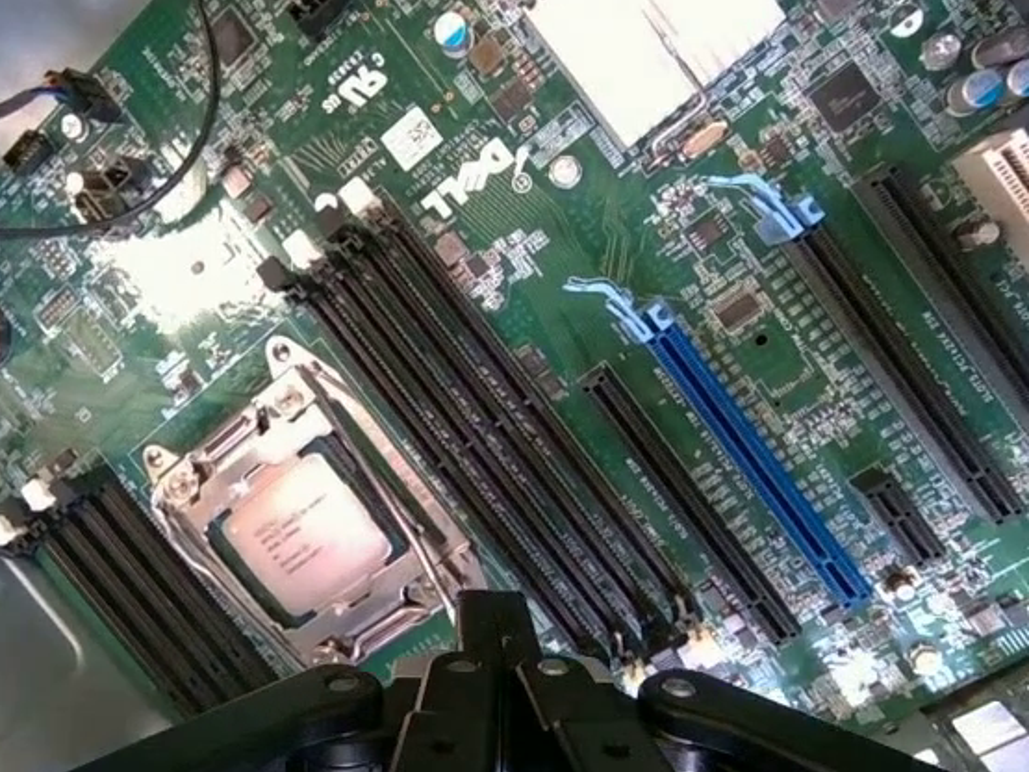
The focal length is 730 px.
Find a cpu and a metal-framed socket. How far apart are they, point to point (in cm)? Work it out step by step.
Cpu: pixel (303, 526), depth ≈ 21.7 cm
Metal-framed socket: pixel (236, 446), depth ≈ 21.9 cm
Difference across the image ≈ 3.1 cm
Depth difference = 21.9 − 21.7 = 0.2 cm
Straight-line distance = √(difference across the image² + depth difference²) = √(3.1² + 0.2²) = 3.1 cm
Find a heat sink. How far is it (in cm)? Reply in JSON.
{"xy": [649, 36], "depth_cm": 16.9}
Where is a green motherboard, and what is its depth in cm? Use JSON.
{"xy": [104, 275], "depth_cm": 22.0}
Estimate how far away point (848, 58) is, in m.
0.171
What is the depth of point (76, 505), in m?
0.231
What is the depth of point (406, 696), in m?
0.109
